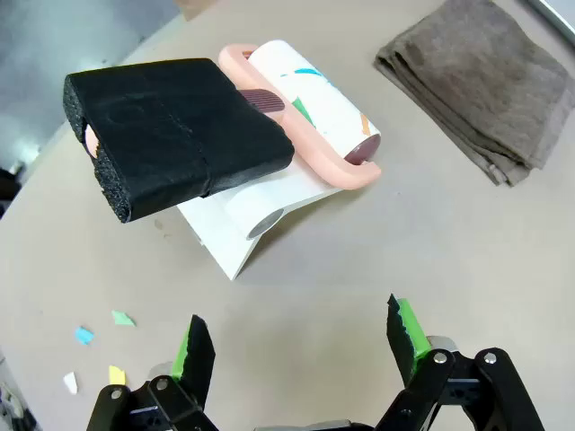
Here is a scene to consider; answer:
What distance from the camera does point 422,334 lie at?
0.353 ft

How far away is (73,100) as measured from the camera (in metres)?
0.10

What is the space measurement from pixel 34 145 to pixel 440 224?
4.554 feet

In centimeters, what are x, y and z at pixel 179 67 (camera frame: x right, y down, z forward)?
(-5.8, -8.3, 14.2)

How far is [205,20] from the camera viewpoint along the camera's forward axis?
0.902ft

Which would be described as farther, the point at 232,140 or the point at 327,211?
the point at 327,211

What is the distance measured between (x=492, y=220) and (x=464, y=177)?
0.04 metres

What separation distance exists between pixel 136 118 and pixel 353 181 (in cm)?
12.0

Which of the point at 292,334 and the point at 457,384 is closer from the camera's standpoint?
the point at 457,384

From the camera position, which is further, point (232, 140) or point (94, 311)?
point (94, 311)

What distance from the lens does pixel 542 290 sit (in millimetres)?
214

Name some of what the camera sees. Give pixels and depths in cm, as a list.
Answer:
- roller (314,99): 18.5 cm

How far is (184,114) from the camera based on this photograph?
0.13 m

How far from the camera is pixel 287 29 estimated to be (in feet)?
0.86

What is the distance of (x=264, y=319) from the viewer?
0.781 ft

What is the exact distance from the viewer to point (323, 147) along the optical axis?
0.589ft

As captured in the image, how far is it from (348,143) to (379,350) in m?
0.15

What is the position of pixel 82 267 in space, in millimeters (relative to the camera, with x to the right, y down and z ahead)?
(-201, 33, 262)
